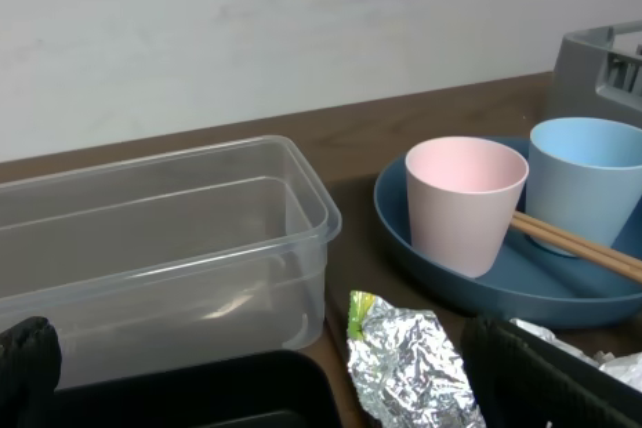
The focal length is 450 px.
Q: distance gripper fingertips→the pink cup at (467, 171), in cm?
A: 27.2
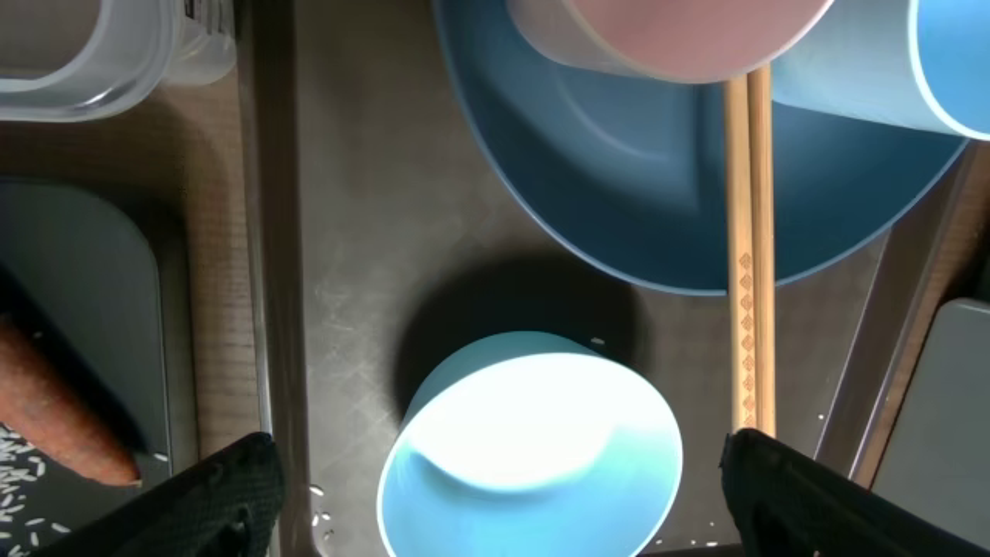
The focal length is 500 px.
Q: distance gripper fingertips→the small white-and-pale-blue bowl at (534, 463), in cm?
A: 15.8
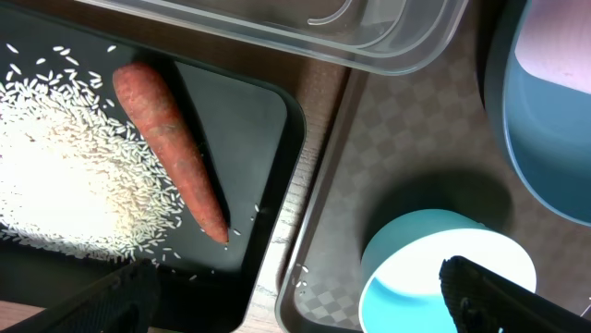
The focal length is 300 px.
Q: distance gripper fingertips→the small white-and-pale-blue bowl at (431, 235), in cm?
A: 11.9
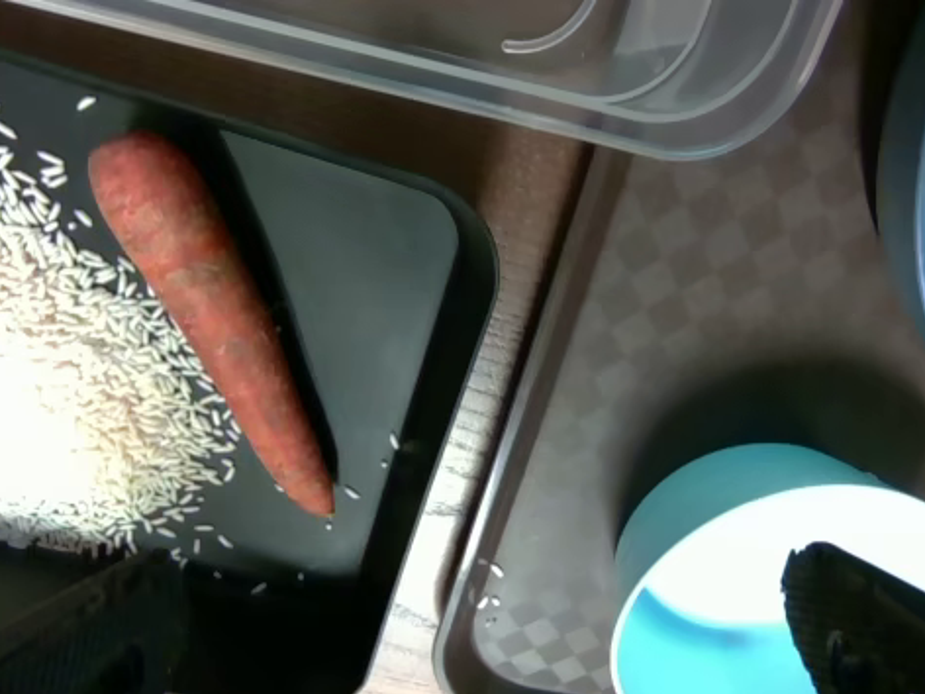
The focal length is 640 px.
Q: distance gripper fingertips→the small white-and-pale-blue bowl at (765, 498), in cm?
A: 11.9
